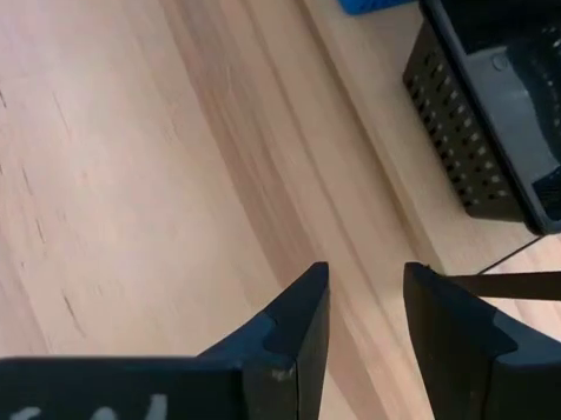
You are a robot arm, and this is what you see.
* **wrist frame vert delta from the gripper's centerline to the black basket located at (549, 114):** up: 3 cm
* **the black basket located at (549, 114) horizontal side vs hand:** right
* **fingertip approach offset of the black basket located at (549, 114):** 14 cm
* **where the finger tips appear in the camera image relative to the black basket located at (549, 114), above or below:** below
